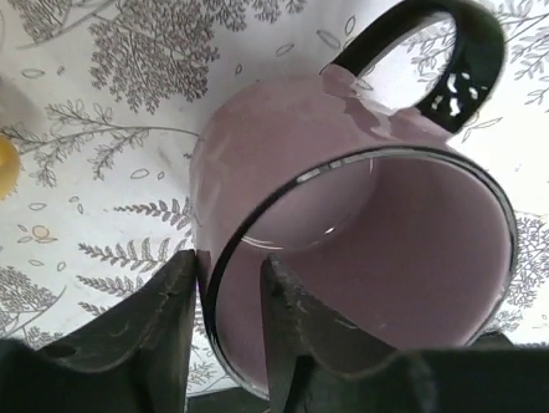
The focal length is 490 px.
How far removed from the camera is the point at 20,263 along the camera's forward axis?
0.230 m

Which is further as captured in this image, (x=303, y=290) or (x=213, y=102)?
(x=213, y=102)

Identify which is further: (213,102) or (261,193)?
(213,102)

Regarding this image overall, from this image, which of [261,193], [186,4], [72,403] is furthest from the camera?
[186,4]

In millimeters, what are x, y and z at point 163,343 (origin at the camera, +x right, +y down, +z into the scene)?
(-19, 24, 83)

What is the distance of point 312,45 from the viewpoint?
18.8 centimetres

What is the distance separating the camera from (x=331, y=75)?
165 millimetres

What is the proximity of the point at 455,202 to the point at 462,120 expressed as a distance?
0.037m

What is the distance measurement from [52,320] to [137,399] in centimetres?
21.5

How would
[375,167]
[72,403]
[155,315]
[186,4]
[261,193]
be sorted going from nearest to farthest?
1. [72,403]
2. [155,315]
3. [261,193]
4. [186,4]
5. [375,167]

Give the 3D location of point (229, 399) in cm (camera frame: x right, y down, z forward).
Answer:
(-2.7, 11.2, 28.2)

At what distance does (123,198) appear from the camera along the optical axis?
0.708 ft

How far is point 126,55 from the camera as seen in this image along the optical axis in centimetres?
18.4

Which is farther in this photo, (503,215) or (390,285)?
(390,285)

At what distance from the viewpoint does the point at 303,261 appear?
20.6 centimetres

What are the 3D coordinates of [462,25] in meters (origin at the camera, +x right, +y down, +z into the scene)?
(0.045, -0.043, 0.119)

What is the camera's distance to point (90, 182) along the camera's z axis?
0.210 m

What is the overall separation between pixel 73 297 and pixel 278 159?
169 mm

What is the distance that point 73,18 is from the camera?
6.87 inches

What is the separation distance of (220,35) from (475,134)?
0.382 feet

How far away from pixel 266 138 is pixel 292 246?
81mm

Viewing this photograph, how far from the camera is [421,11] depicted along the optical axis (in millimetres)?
135
